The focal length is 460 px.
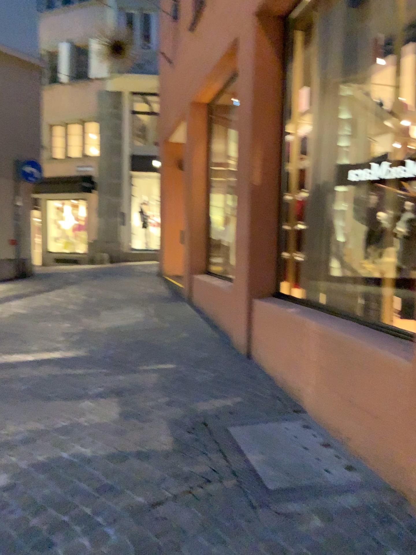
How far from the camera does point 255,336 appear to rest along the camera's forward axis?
423 cm

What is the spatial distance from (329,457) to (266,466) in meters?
0.38

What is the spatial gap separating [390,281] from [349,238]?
0.47 metres

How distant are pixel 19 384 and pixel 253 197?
265cm

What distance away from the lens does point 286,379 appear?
3615 mm

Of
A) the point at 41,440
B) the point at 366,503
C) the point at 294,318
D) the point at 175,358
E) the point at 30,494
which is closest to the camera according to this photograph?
the point at 366,503

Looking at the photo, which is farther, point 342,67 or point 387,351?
point 342,67

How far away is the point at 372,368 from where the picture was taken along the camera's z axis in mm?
2467

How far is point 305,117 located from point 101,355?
3.00 meters

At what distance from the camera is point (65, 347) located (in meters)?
4.91

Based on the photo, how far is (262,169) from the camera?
4.38 m

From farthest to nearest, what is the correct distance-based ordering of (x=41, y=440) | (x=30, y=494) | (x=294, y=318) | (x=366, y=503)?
(x=294, y=318) → (x=41, y=440) → (x=30, y=494) → (x=366, y=503)

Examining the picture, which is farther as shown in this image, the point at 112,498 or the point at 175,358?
the point at 175,358

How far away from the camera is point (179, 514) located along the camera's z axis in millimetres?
2090

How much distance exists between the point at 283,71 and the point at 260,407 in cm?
297

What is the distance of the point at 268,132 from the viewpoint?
4.34 metres

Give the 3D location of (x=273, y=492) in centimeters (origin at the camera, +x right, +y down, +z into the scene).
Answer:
(32, 106, 223)

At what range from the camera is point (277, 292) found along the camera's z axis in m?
4.32

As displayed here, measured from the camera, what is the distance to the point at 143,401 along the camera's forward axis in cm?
342

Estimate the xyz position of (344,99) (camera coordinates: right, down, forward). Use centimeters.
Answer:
(107, -133, 360)

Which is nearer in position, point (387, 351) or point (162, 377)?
point (387, 351)

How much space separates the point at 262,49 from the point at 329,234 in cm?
187

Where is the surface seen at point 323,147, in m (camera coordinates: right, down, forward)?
(0.98, -1.05, 3.93)
